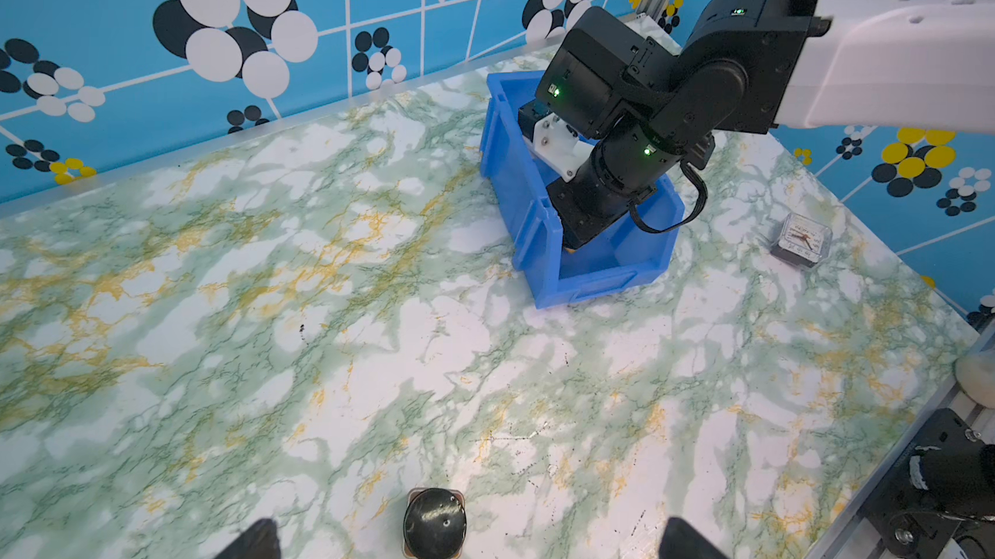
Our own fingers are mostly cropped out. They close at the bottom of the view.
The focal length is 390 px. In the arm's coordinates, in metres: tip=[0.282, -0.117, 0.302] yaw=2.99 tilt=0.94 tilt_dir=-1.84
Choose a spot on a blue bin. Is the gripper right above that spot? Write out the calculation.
Blue bin: at (580, 280)
Spot straight below the gripper: (414, 535)
Error right in the image ≈ 0.168 m
Error up in the image ≈ 0.225 m
Image right, in the arm's axes = (cos(yaw), sin(yaw)) = (cos(2.99), sin(2.99)) = (-0.989, 0.151)
Image up, in the arm's axes = (-sin(yaw), cos(yaw)) = (-0.151, -0.989)
Move = error right × image right + error up × image up = 0.168 × (-0.989, 0.151) + 0.225 × (-0.151, -0.989) = (-0.200, -0.197) m
Target = tip + move = (0.282, -0.117) + (-0.200, -0.197) = (0.082, -0.314) m
Distance to move = √((-0.200)² + (-0.197)²) = 0.281 m
Lined up (within 0.02 m)? 0.281 ≥ 0.02, so no
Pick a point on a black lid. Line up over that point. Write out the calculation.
Black lid: at (434, 525)
Spot straight below the gripper: (414, 535)
Error right in the image ≈ 0.012 m
Error up in the image ≈ 0.005 m
Image right, in the arm's axes = (cos(yaw), sin(yaw)) = (cos(2.99), sin(2.99)) = (-0.989, 0.151)
Image up, in the arm's axes = (-sin(yaw), cos(yaw)) = (-0.151, -0.989)
Move = error right × image right + error up × image up = 0.012 × (-0.989, 0.151) + 0.005 × (-0.151, -0.989) = (-0.013, -0.003) m
Target = tip + move = (0.282, -0.117) + (-0.013, -0.003) = (0.269, -0.120) m
Distance to move = √((-0.013)² + (-0.003)²) = 0.013 m
Lined up before moving (within 0.02 m)? 0.013 < 0.02, so yes
